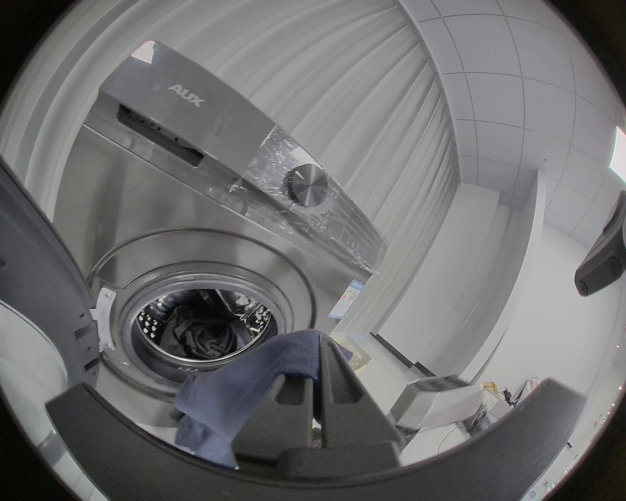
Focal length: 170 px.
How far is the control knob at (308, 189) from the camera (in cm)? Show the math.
Actual size ≈ 6.2 cm
Edge pixels: (300, 165), (314, 207)
Size in the image = sqrt((314 - 300)^2 + (207 - 165)^2) = 44 px
Distance = focal length * actual size / size in the image = 170 * 6.2 / 44 = 24.0 cm
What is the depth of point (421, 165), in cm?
127.7
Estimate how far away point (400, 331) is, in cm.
205.5
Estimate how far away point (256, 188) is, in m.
0.198
